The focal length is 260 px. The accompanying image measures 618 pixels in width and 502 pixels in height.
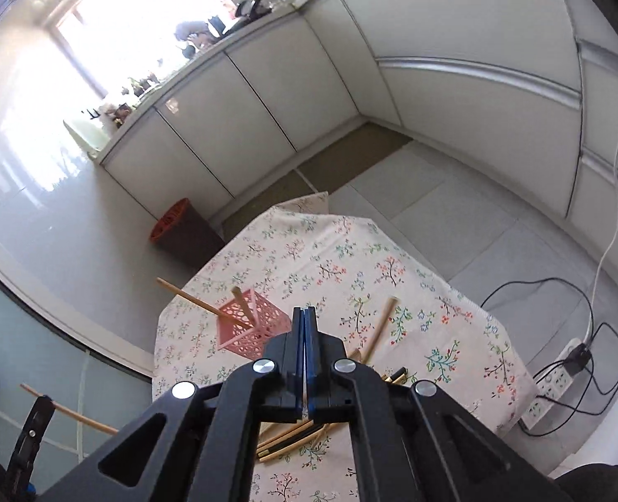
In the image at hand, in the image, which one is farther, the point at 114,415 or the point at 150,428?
the point at 114,415

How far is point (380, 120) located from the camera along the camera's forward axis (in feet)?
3.592

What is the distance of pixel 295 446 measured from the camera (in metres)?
0.267

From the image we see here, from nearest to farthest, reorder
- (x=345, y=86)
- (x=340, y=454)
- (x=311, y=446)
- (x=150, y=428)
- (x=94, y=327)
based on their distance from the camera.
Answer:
(x=150, y=428), (x=340, y=454), (x=311, y=446), (x=94, y=327), (x=345, y=86)

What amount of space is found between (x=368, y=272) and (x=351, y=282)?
3.2cm

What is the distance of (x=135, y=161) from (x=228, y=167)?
47.4cm

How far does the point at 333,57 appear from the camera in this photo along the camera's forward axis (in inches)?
36.66

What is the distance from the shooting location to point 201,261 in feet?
3.652

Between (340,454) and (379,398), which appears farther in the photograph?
(340,454)

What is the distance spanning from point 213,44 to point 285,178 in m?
0.954

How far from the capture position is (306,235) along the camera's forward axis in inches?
20.67

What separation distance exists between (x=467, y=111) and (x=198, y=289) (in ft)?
2.803

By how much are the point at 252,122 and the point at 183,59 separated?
853 millimetres

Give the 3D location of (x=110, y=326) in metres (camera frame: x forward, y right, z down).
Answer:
(0.579, -0.602, 0.228)

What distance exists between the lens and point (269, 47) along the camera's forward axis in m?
0.861

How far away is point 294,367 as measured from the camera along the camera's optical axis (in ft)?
0.268

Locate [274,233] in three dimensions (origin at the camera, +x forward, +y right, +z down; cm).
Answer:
(57.5, -7.9, -4.0)

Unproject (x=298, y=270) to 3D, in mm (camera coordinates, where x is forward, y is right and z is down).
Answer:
(471, -19, 37)

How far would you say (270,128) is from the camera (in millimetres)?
1116

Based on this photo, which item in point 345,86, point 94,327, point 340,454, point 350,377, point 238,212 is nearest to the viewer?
point 350,377

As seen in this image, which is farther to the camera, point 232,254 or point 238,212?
point 238,212

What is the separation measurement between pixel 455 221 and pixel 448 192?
5.14 inches

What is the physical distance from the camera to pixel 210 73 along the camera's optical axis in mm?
855
